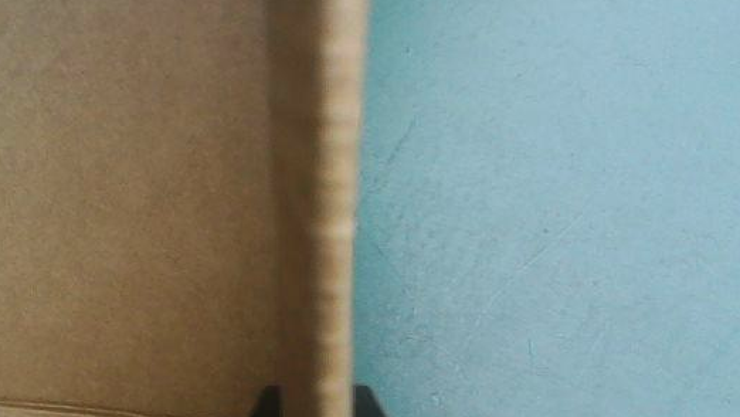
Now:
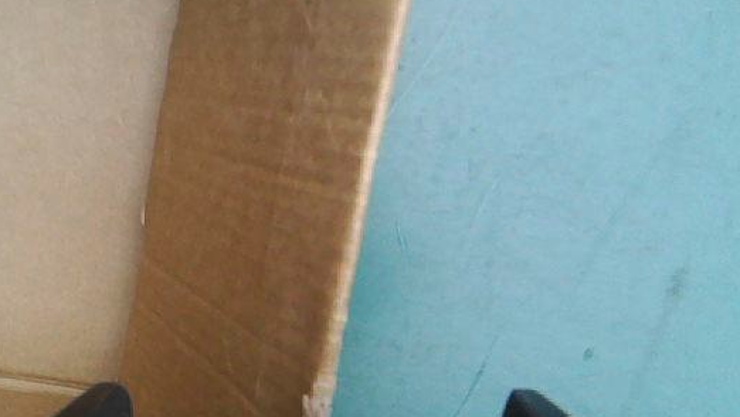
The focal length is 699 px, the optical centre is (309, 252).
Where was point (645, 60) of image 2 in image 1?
[728, 261]
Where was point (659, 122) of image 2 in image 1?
[738, 307]
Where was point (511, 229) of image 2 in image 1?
[617, 362]
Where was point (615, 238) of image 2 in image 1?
[701, 388]
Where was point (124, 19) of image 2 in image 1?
[366, 171]
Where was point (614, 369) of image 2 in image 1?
out of view
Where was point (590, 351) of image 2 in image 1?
out of view
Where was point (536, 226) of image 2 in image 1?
[637, 364]
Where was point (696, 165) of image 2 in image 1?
out of view
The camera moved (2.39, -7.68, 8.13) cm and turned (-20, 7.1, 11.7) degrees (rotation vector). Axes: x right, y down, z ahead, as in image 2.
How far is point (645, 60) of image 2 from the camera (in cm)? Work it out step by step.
Match in image 1: (728, 261)
Lens distortion: small
With the camera's turn undone = (728, 261) rotated by (20, -7.1, -11.7) degrees = (613, -64)
Disparity in y = -64 - 60 = -124 px
Pixels from centre = -64 - 252 = -316 px
Depth = (focal length * move down - pixels from centre * move ahead) / disparity = (699 * (-7.68) - (-316) * 8.13) / (-124) = (-5368.32 - (-2569.08)) / (-124) = -2799.24 / (-124) = 22.6 cm
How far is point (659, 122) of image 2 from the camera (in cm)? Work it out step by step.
Match in image 1: (738, 307)
Lens distortion: small
With the camera's turn undone = (738, 307) rotated by (20, -7.1, -11.7) degrees = (623, -16)
Disparity in y = -16 - 122 = -138 px
Pixels from centre = -16 - 252 = -268 px
Depth = (focal length * move down - pixels from centre * move ahead) / disparity = (699 * (-7.68) - (-268) * 8.13) / (-138) = (-5368.32 - (-2178.84)) / (-138) = -3189.48 / (-138) = 23.1 cm
